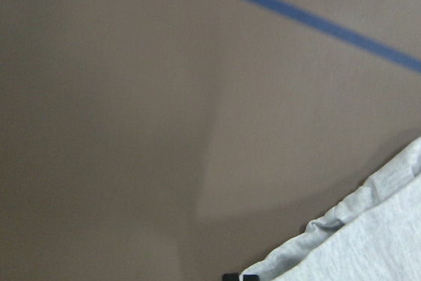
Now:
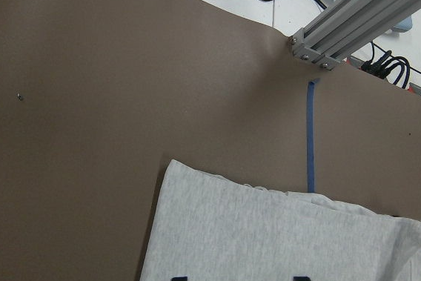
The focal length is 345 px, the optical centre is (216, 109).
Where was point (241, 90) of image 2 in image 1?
out of view
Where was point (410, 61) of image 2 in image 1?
out of view
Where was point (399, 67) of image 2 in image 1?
out of view
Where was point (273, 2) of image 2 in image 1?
out of view
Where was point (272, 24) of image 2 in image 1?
out of view
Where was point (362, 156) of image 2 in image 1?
out of view
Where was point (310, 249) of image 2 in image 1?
out of view
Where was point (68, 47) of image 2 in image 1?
out of view
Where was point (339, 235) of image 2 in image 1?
out of view
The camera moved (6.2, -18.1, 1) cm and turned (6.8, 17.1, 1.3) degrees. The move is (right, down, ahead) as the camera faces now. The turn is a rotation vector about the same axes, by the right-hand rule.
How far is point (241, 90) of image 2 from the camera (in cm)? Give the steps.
In image 1: out of view, so can't triangulate
Depth by eye ≈ 39.8 cm
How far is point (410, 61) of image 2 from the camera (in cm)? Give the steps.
In image 1: out of view, so can't triangulate
Depth by eye ≈ 79.2 cm
